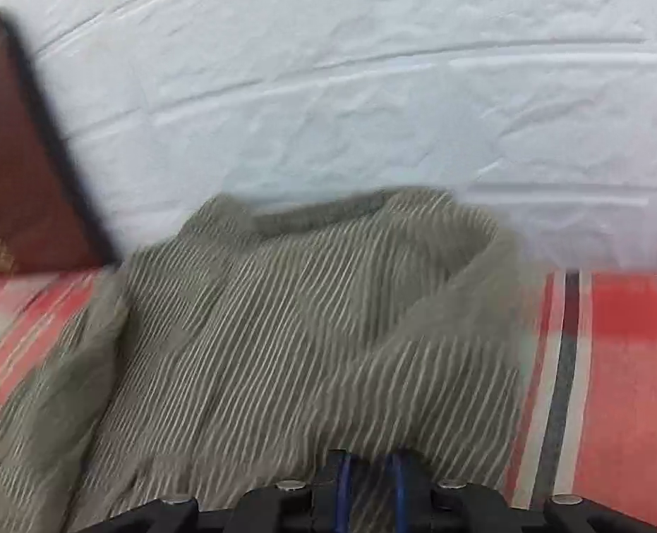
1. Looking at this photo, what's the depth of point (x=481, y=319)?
I'd estimate 148 mm.
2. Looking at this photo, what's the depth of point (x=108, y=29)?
I'd estimate 303 mm.
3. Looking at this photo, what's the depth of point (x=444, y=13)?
I'd estimate 224 mm.
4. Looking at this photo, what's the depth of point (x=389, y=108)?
I'd estimate 266 mm.
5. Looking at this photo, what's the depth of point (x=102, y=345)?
I'd estimate 245 mm.
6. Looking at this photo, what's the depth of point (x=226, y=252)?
I'd estimate 305 mm.
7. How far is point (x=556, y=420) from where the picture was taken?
Estimated at 160 mm.
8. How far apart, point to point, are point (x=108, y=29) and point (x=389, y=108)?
About 196 mm, straight-line.
